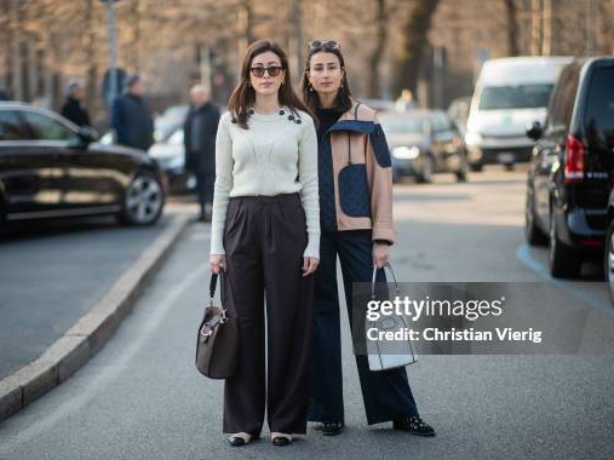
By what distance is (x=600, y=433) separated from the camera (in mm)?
6338

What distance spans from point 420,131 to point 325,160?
22603 mm

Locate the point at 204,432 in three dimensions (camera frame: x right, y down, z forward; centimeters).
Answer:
(-50, 98, 659)

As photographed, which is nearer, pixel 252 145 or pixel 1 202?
pixel 252 145

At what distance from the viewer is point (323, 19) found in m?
53.7

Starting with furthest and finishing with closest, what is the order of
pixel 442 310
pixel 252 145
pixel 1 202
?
pixel 1 202 > pixel 442 310 > pixel 252 145

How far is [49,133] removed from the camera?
16662mm

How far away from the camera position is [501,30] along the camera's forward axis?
63250 millimetres

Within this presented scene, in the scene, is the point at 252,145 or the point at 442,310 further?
the point at 442,310

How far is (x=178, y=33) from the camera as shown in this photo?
53213mm

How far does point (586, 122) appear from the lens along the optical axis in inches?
443

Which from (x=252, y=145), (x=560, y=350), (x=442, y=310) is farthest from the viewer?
(x=560, y=350)

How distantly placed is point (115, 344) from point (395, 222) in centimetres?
939

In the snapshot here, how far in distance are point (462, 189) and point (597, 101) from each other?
15063mm

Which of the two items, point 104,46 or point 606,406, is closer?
point 606,406

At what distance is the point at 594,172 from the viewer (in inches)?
441

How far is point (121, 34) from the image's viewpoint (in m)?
49.8

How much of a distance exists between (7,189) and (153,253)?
237cm

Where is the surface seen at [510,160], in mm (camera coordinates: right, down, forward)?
(4604, -1576, 31051)

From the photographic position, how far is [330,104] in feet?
20.8

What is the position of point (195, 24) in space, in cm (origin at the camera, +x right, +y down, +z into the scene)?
(-416, -766, 5107)

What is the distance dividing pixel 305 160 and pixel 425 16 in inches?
1568

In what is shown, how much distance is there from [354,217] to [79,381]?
105 inches
